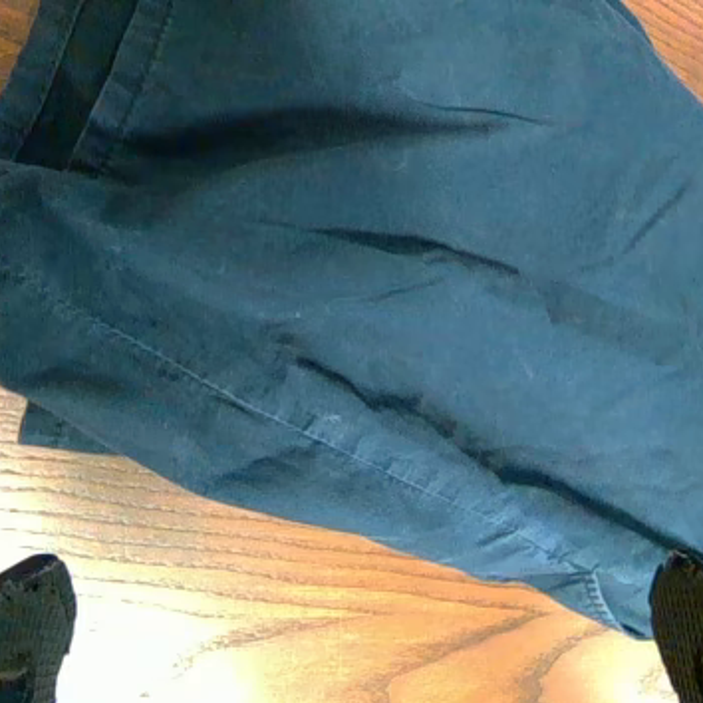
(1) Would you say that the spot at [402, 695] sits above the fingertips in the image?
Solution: No.
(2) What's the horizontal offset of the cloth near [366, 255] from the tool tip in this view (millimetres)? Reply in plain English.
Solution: Estimate: 1 millimeter to the right.
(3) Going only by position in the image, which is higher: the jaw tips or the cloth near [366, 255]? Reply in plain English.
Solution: The cloth near [366, 255] is higher in the image.
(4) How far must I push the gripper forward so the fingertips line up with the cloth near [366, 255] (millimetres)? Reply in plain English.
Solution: It's 191 millimeters.
